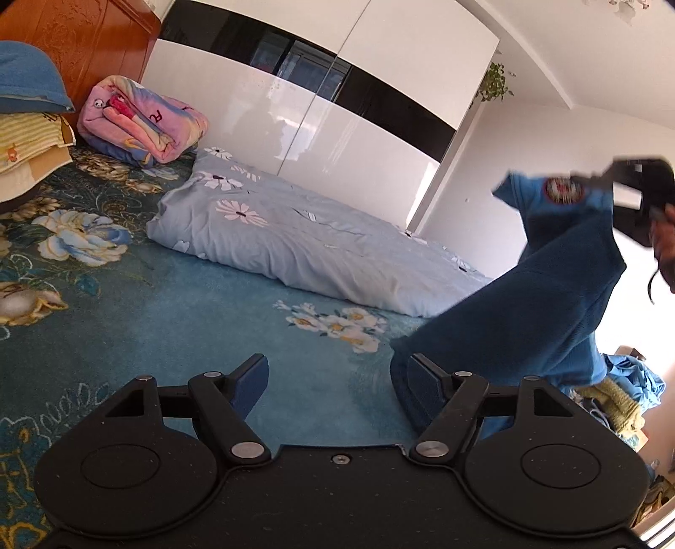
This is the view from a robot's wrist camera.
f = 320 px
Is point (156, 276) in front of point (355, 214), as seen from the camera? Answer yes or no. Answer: Yes
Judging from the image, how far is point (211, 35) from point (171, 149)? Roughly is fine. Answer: Around 3 feet
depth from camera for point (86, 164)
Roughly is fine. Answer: Around 2 feet
